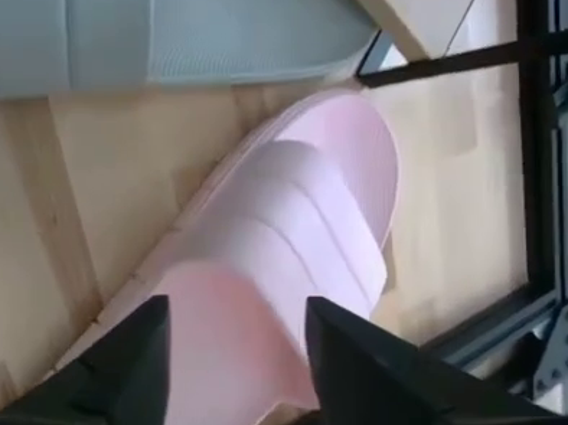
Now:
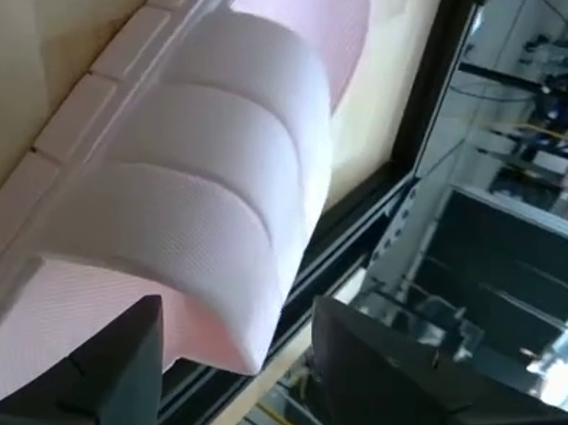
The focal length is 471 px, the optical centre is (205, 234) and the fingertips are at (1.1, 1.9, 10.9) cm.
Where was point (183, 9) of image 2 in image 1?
[247, 146]
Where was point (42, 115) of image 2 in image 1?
[175, 212]
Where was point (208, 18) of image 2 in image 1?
[262, 147]
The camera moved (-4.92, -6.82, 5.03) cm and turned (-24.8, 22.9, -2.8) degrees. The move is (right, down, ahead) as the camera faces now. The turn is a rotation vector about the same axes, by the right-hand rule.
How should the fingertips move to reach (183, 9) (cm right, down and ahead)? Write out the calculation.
Same point in image 1: (247, 146)
Lens distortion: small
With the camera's turn undone = (247, 146) rotated by (24.8, -22.9, 2.8) degrees = (50, -117)
Parallax in x = 50 - 183 = -133 px
Pixels from centre = 50 - 205 = -155 px
Depth = (focal length × move right - pixels from centre × move ahead) / parallax = (471 × (-4.92) - (-155) × 5.03) / (-133) = (-2317.32 - (-779.65)) / (-133) = -1537.67 / (-133) = 11.6 cm
Right of the camera = (x - centre x) × depth / focal length = (183 - 205) × 11.6 / 471 = -0.5 cm
Down from the camera = (y - centre y) × depth / focal length = (9 - 234) × 11.6 / 471 = -5.5 cm
Offset = (right, down, depth) - fingertips = (-0.5, -5.5, 11.6) - (1.1, 1.9, 10.9) = (-1.6, -7.4, 0.7) cm
Between the fingers? no
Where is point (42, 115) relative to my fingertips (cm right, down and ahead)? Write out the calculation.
Same point in image 1: (175, 212)
Lens distortion: small
With the camera's turn undone = (175, 212) rotated by (24.8, -22.9, 2.8) degrees = (-45, -39)
Parallax in y = -39 - 115 = -154 px
Pixels from centre = -39 - 234 = -273 px
Depth = (focal length × move down - pixels from centre × move ahead) / parallax = (471 × (-6.82) - (-273) × 5.03) / (-154) = (-3212.22 - (-1373.19)) / (-154) = -1839.03 / (-154) = 11.9 cm
Right of the camera = (x - centre x) × depth / focal length = (42 - 205) × 11.9 / 471 = -4.1 cm
Down from the camera = (y - centre y) × depth / focal length = (115 - 234) × 11.9 / 471 = -3.0 cm
Offset = (right, down, depth) - fingertips = (-4.1, -3.0, 11.9) - (1.1, 1.9, 10.9) = (-5.2, -4.9, 1.0) cm
Between the fingers? no
